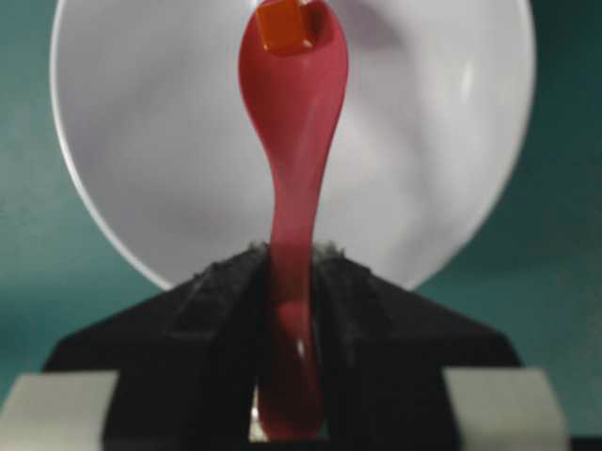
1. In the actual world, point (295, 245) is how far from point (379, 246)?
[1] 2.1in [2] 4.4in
1
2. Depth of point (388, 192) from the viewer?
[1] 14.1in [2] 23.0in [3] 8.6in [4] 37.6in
3
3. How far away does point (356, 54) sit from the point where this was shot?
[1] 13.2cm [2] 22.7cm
2
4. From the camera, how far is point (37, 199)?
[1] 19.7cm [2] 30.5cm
2
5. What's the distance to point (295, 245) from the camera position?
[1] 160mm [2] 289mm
1
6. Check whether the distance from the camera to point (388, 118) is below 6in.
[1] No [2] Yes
1
